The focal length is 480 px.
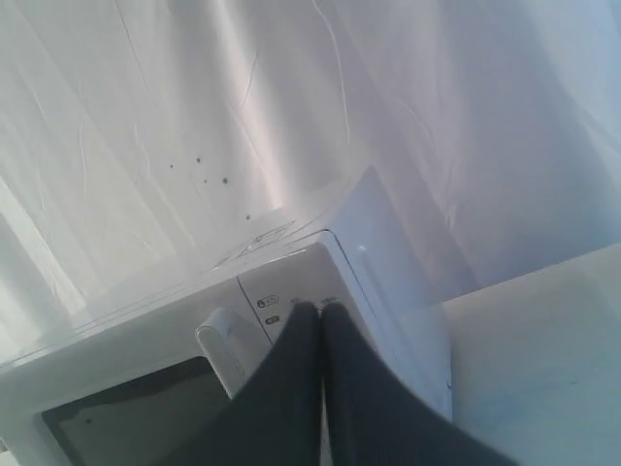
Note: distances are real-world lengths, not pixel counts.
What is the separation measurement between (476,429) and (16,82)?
0.950 meters

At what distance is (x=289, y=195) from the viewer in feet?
2.741

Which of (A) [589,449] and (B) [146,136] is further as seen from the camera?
(B) [146,136]

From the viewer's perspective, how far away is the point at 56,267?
99.1cm

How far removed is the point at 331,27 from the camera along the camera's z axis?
2.470 ft

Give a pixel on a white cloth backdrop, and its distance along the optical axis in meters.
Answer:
[291,116], 0.801 meters

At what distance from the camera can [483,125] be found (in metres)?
0.741

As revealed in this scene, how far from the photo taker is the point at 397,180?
788 millimetres

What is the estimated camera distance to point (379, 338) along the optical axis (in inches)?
16.04

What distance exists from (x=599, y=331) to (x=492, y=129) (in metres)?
0.326

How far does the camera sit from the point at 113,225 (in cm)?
93.6

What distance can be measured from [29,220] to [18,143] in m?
0.156

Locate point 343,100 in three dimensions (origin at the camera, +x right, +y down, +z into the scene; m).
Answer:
(0.056, -0.184, 0.775)

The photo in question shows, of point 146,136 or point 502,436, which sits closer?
point 502,436

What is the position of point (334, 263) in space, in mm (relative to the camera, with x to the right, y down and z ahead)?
(20, 39, 374)

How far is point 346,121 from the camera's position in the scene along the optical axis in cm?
78.2

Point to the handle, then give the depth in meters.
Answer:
(223,354), 0.381 meters

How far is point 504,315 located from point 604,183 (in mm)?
257
